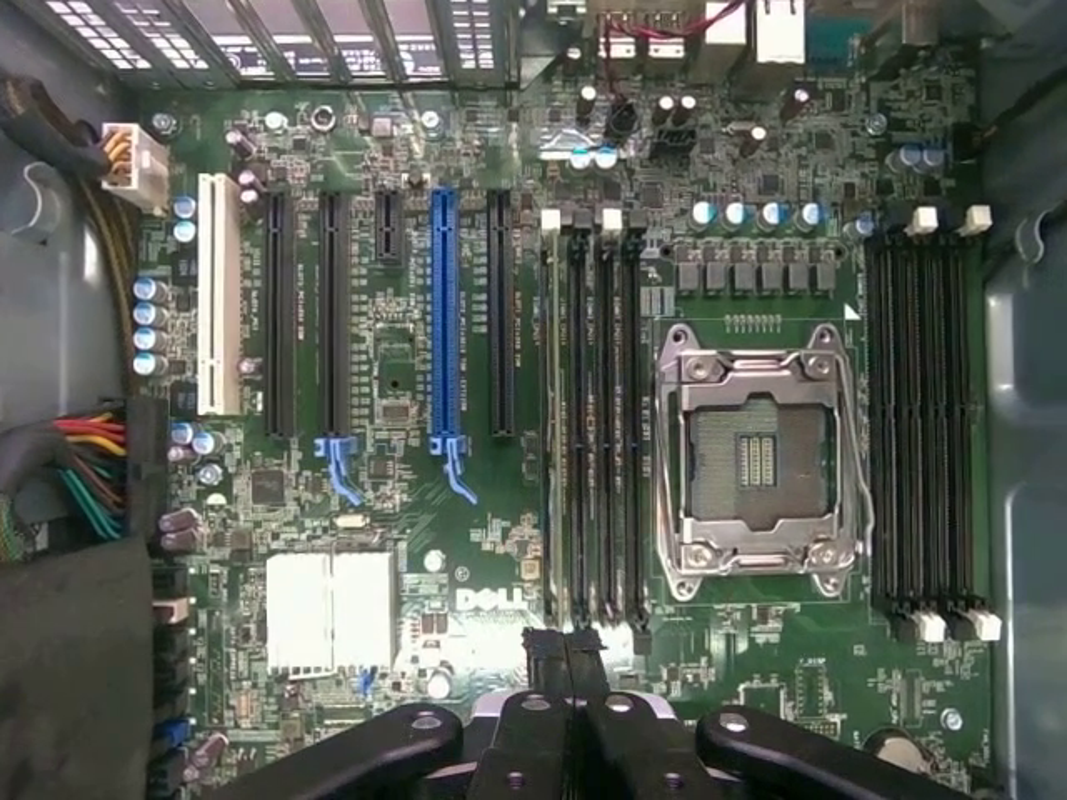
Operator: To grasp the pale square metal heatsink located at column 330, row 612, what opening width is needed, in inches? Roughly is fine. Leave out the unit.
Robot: 2
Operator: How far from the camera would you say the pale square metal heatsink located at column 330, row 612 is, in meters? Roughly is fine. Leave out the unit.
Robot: 0.24
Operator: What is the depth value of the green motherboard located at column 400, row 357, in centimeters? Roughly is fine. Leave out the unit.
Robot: 25
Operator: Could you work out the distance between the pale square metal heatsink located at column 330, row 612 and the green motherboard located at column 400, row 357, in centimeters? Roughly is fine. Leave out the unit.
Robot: 10
